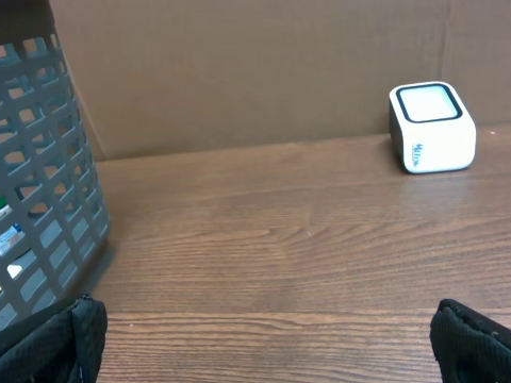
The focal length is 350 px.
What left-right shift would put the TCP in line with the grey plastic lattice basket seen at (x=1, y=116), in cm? Left 18.7 centimeters.
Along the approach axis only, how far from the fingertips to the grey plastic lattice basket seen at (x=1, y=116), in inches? About 6.8 inches.
